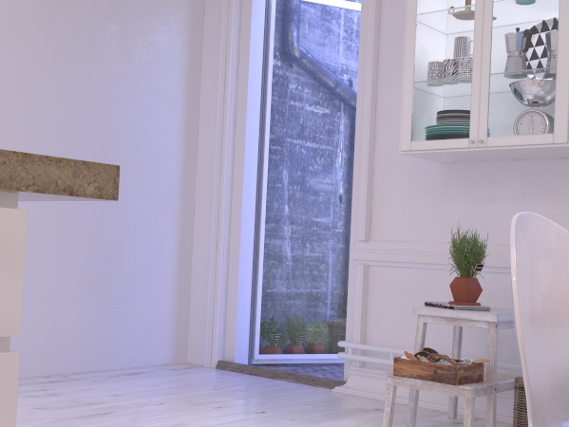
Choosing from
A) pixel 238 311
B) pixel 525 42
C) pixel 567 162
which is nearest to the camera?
pixel 525 42

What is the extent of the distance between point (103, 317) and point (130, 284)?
27cm

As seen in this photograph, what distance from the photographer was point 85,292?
4.78 m

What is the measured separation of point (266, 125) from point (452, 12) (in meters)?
1.80

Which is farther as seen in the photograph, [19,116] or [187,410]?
[19,116]

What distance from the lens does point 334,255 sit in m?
5.61

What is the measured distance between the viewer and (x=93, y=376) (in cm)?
465

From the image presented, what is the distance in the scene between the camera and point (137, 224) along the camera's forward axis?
5.07 meters

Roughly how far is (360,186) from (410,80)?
79 cm

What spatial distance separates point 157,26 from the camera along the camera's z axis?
519 centimetres

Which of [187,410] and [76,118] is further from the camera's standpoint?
[76,118]

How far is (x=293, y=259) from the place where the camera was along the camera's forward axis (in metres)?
5.48

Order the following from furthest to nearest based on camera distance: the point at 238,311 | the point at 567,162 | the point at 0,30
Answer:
1. the point at 238,311
2. the point at 0,30
3. the point at 567,162

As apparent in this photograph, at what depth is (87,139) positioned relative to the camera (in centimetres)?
479

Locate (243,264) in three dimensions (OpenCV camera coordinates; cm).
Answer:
(-26, 32, 525)

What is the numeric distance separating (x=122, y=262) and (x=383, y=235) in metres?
1.58

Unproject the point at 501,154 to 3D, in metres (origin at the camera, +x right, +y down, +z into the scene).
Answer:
(0.98, -0.27, 3.85)

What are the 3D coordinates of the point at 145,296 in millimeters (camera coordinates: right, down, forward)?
(-849, 509, 5128)

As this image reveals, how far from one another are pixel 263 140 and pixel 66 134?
1.30m

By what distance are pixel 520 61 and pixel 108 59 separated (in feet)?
7.89

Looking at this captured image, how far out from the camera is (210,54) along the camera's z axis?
5.44 meters

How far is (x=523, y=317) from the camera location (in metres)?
1.57
